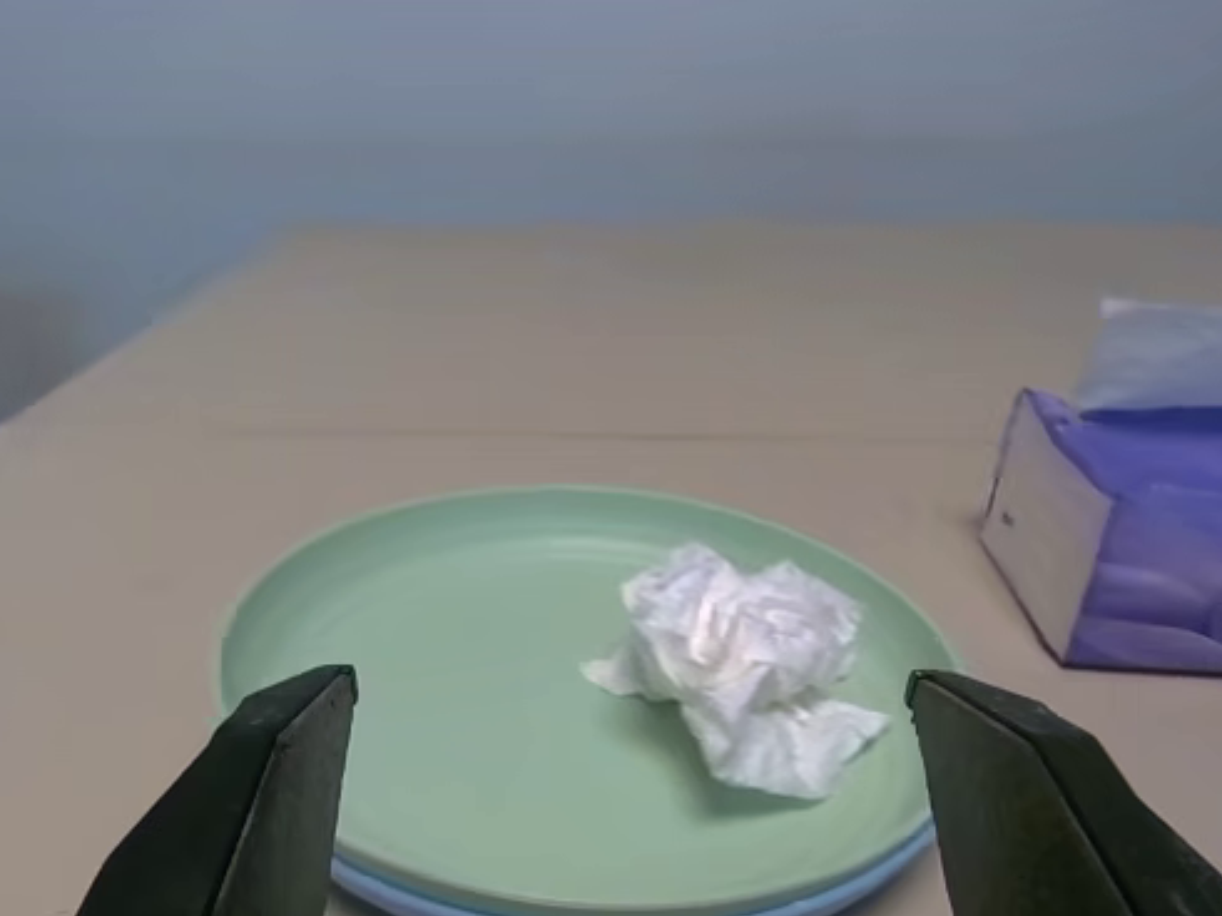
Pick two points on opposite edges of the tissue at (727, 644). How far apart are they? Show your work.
Actual span: about 6.9 cm
Edge pixels: (637, 575), (862, 748)
Span in the image = sqrt((862 - 637)^2 + (748 - 575)^2) = 284 px
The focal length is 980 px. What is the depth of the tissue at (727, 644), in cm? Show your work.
Depth = focal length * actual span / span in the image = 980 * 6.9 / 284 = 23.8 cm
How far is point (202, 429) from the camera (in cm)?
49.1
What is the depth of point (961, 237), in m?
0.933
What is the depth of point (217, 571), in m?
0.354
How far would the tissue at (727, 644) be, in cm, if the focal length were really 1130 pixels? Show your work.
Depth = focal length * actual span / span in the image = 1130 * 6.9 / 284 = 27.5 cm
